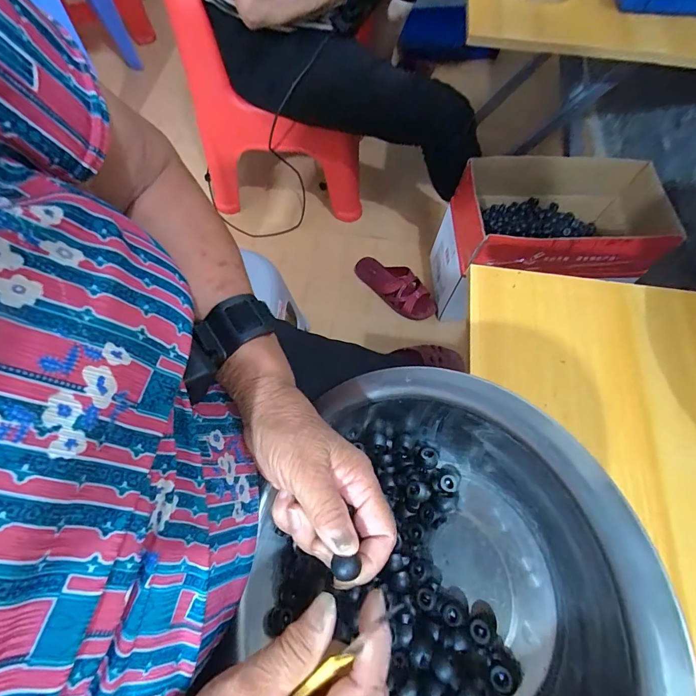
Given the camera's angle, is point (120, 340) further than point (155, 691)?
No

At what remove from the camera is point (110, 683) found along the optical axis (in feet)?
0.587

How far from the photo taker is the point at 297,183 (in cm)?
106.4

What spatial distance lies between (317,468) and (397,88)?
0.786 m

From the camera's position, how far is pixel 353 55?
715 mm

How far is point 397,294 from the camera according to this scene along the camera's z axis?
0.933 meters

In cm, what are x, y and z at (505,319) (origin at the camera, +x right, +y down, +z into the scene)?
(16.0, -2.9, 38.0)

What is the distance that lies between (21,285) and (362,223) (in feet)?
3.316

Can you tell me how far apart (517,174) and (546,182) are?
0.083 meters

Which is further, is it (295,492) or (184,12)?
(184,12)

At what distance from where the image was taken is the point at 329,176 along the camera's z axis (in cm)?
91.7

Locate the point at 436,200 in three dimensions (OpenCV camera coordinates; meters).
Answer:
(0.262, -0.439, 1.112)

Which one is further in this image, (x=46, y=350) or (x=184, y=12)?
(x=184, y=12)

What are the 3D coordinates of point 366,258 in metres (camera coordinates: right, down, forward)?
(0.048, -0.238, 0.993)

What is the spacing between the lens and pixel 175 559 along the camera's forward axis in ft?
0.678

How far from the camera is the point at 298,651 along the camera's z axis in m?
0.194

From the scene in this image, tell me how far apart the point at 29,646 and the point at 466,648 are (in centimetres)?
25.5

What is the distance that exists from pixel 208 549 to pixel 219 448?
0.061m

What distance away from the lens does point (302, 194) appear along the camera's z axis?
1084mm

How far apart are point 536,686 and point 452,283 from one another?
705 mm

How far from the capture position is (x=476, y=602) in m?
0.282

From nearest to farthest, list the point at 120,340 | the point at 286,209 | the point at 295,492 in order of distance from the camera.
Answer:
the point at 120,340
the point at 295,492
the point at 286,209

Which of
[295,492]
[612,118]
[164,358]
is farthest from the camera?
[612,118]
